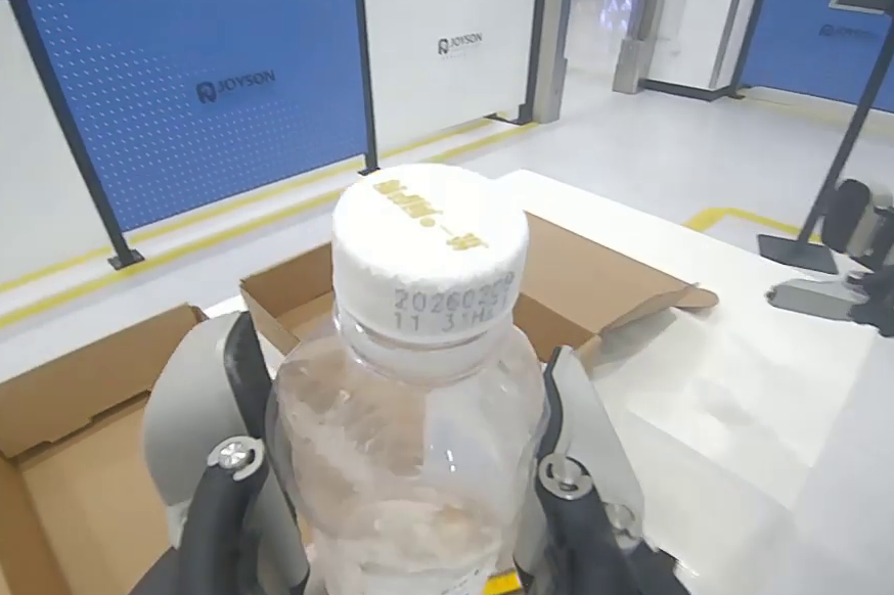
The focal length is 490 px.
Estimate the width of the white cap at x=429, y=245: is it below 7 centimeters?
yes

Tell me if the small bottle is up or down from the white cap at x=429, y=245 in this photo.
down

